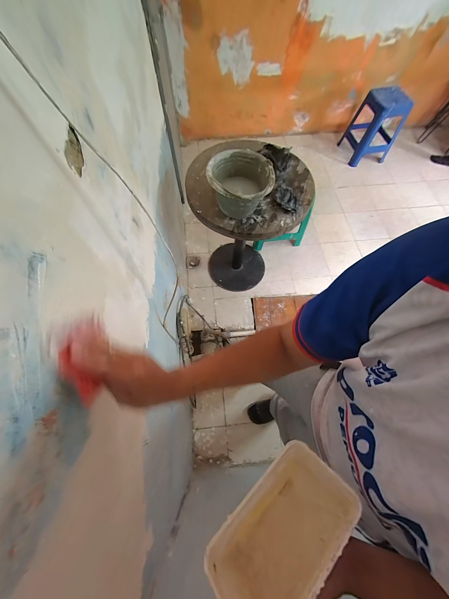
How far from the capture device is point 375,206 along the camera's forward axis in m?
2.00

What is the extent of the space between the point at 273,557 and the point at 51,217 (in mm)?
582

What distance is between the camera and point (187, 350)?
1074 mm

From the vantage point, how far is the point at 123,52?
632 millimetres

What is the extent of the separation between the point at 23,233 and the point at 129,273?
0.972 ft

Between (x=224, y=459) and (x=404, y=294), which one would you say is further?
(x=224, y=459)

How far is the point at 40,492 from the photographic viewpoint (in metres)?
0.22

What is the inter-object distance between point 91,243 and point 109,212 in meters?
0.12

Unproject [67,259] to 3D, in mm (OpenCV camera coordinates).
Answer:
(-210, -54, 298)

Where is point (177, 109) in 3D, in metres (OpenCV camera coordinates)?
(-0.460, -1.848, 2.162)

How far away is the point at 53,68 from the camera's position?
0.29 meters

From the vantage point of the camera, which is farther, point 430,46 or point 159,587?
point 430,46

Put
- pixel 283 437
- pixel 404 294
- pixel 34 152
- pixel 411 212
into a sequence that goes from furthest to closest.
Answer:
pixel 411 212, pixel 283 437, pixel 34 152, pixel 404 294

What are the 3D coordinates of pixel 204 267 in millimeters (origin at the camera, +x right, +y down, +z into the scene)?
(-155, -252, 1737)

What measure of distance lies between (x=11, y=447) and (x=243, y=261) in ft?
5.32

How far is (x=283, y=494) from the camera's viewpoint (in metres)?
0.39

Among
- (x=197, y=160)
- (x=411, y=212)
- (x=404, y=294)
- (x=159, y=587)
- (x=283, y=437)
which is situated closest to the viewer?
(x=404, y=294)

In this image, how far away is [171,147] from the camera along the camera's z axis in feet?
4.80

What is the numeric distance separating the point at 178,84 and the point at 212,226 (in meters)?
1.99

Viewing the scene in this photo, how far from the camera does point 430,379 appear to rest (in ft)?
0.61

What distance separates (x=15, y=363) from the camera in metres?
0.21

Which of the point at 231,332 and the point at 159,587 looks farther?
the point at 231,332

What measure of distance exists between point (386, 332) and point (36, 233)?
1.249 ft
